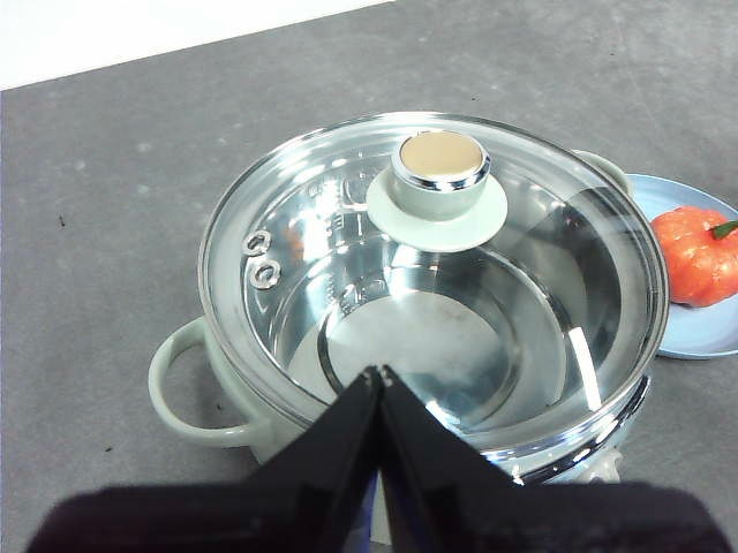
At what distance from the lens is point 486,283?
374 mm

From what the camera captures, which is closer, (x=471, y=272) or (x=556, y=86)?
(x=471, y=272)

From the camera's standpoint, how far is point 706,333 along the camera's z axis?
40.5 cm

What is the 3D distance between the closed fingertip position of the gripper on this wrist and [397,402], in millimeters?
26

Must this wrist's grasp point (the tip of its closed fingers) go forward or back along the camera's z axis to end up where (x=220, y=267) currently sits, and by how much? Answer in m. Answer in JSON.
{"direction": "forward", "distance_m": 0.141}

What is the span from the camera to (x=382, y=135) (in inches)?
13.47

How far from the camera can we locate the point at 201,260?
27.1 centimetres

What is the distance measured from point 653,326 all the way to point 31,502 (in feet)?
1.223

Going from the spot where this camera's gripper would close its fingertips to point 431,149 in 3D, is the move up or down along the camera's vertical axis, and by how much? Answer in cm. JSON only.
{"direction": "up", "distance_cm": 8.6}

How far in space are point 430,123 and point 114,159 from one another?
374 mm

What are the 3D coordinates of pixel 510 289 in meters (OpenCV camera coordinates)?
(0.092, 0.009, 0.362)

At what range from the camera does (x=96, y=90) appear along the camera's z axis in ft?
2.091

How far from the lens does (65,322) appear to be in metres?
0.416

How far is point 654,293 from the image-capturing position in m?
0.258

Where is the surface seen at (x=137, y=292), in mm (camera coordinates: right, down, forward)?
(-199, 12, 437)

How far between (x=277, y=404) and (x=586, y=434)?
129 millimetres

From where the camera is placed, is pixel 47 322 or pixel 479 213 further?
pixel 47 322

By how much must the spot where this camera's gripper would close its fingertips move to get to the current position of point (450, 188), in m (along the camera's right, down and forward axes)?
(0.031, -0.065, 0.093)

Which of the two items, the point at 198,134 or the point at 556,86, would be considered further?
the point at 556,86

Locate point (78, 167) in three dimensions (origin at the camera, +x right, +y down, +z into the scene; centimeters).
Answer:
(-30.8, -11.3, 54.3)

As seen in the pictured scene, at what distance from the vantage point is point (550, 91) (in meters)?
0.636

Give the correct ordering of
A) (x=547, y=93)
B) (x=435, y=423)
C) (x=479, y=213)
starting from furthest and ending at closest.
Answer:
(x=547, y=93), (x=479, y=213), (x=435, y=423)

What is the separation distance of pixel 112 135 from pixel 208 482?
0.418m

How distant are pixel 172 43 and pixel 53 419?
0.527 m

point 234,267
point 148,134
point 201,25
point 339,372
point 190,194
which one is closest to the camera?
point 234,267

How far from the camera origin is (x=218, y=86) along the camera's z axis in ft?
2.110

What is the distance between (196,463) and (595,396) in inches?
9.99
